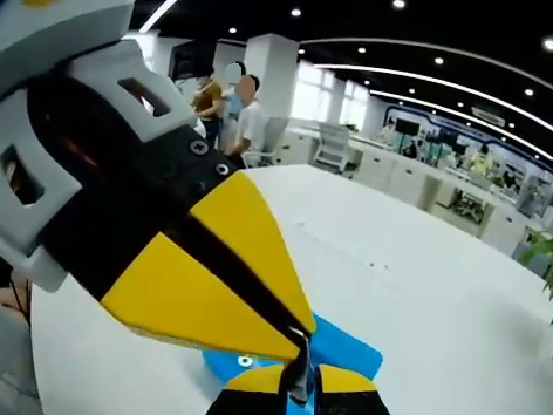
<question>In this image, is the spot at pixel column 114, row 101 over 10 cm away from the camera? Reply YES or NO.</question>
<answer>NO</answer>
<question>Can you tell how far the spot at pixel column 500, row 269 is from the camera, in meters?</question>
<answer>around 0.51 m</answer>
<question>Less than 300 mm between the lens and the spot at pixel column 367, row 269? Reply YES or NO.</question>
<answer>NO</answer>
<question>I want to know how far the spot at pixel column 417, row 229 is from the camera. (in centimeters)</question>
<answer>around 68 cm</answer>
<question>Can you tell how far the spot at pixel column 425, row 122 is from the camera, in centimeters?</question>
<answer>around 456 cm</answer>
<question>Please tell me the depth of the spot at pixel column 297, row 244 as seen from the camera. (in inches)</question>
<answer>around 20 in</answer>
